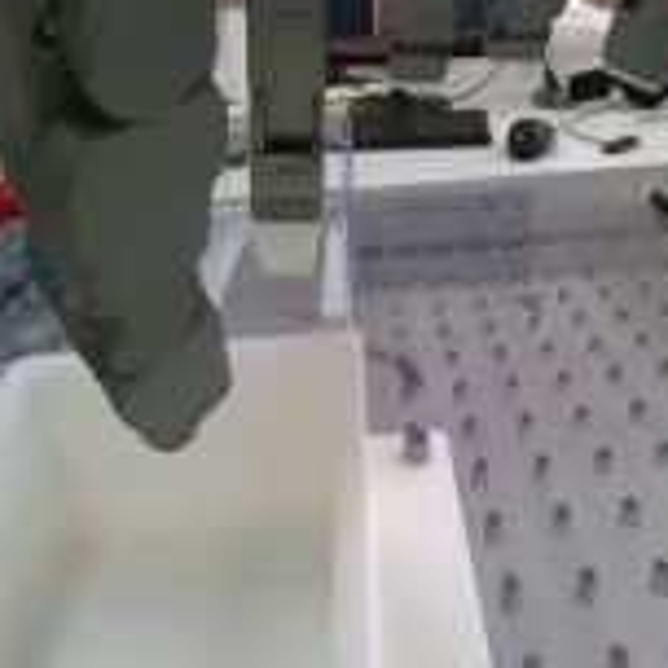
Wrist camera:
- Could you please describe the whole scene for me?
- Dark gripper parts reach down over an empty white bin in the foreground. To the right is a pale, greyish surface dotted with rows of small dark marks or pegs. In the background, a white desk holds a black keyboard, a mouse and some other dark equipment.
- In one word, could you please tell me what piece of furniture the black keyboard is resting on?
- Desk
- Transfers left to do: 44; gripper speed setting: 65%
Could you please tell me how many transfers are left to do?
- 44 transfers
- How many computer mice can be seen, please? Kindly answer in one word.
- One
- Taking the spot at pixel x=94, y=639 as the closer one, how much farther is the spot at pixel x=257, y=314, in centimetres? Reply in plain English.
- Close to 15.3 centimeters.
